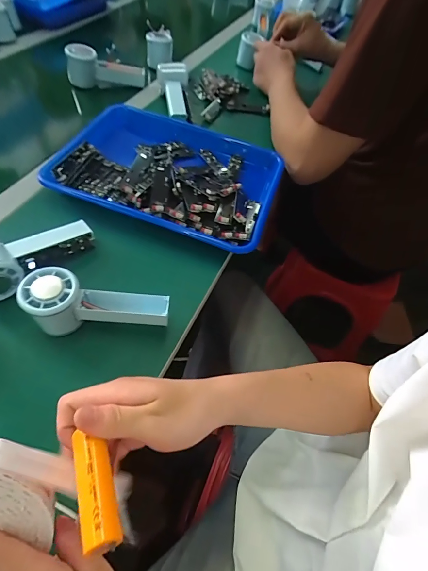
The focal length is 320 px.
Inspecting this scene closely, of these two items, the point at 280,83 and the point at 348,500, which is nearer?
the point at 348,500

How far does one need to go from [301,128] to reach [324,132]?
4.1 cm

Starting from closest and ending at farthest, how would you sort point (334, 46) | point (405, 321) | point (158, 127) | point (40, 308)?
point (40, 308) < point (158, 127) < point (334, 46) < point (405, 321)

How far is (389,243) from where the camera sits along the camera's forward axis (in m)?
1.02

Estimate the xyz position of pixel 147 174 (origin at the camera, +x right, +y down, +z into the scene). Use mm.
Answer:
(-103, -173, 493)

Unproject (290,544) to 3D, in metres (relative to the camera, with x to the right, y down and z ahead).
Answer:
(0.087, 0.294, 0.362)

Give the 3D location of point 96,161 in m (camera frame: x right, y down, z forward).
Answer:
(-0.188, -0.198, 0.509)

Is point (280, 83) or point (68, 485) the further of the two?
point (280, 83)

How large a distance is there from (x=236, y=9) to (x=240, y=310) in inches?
47.31

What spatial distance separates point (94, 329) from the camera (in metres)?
0.37

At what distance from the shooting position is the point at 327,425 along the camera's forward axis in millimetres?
369

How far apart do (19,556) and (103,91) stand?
0.77 metres

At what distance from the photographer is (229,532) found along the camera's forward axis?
0.43 meters

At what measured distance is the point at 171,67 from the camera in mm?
615

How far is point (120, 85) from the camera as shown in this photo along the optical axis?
0.67 meters

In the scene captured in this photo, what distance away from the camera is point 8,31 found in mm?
711

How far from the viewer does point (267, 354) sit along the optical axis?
0.64 m

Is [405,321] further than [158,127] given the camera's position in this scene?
Yes

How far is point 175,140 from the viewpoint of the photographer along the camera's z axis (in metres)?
0.59

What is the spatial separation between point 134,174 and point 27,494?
0.42 meters

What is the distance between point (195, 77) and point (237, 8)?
731 millimetres

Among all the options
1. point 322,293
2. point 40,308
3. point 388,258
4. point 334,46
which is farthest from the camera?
point 388,258

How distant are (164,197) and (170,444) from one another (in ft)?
1.08
